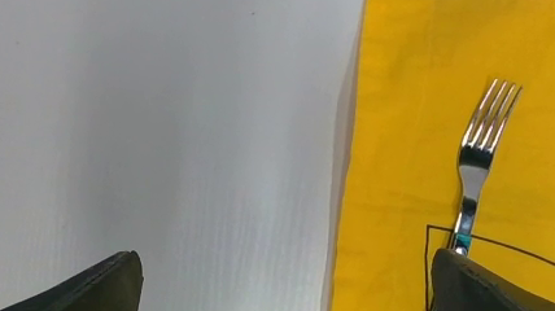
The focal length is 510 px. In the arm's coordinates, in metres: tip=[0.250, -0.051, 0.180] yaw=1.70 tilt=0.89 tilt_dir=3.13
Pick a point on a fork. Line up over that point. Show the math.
Fork: pixel (459, 224)
Going straight down, the gripper lands at: (243, 232)
Offset right in the picture ~ 0.139 m
Offset up in the picture ~ 0.003 m
Picture right, in the arm's axes = (cos(yaw), sin(yaw)) = (cos(1.70), sin(1.70)) = (-0.129, 0.992)
Picture up, in the arm's axes = (-sin(yaw), cos(yaw)) = (-0.992, -0.129)
Move = offset right * picture right + offset up * picture up = 0.139 * (-0.129, 0.992) + 0.003 * (-0.992, -0.129) = (-0.021, 0.138) m
New position = tip + move = (0.250, -0.051) + (-0.021, 0.138) = (0.229, 0.087) m
Length of the move = sqrt((-0.021)**2 + 0.138**2) = 0.140 m
Lined up before moving (within 0.02 m)? 0.140 >= 0.02, so no
